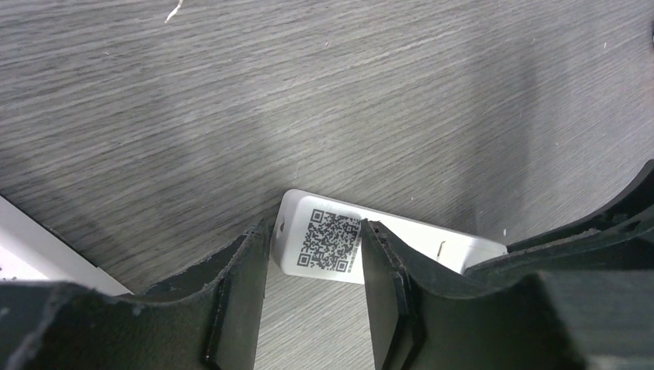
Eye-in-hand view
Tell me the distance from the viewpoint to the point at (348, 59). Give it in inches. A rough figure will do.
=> The camera is 6 in from the point at (348, 59).
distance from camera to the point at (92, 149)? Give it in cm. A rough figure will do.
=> The camera is 12 cm from the point at (92, 149).
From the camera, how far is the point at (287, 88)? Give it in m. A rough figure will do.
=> It's about 0.15 m away.
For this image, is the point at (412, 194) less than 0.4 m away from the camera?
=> Yep.
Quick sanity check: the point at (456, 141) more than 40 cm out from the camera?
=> Nope.
